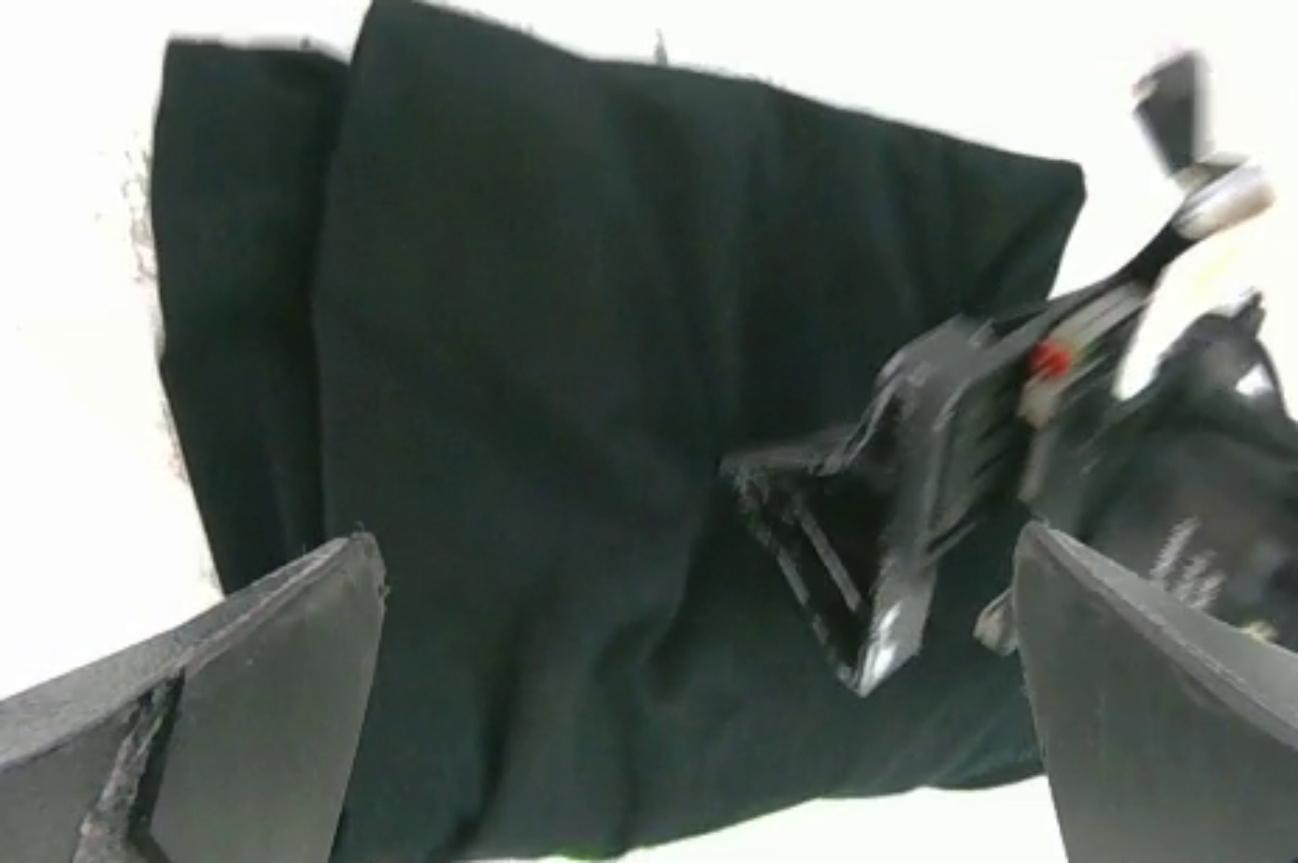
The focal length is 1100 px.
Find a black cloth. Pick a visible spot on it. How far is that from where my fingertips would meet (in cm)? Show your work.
Where the fingertips would meet: at (692, 561), depth ≈ 14.9 cm
Black cloth: at (494, 278), depth ≈ 28.4 cm
Ahead = object depth - fingertip depth = 28.4 - 14.9 = 13.5 cm
Right of the fingertips ≈ -5.3 cm
Down from the fingertips ≈ -5.6 cm
Distance = √(ahead² + right² + down²) = √(13.5² + (-5.3)² + (-5.6)²) = 15.5 cm
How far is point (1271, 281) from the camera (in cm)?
47.0
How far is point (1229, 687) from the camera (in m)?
0.091
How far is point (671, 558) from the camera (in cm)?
30.2
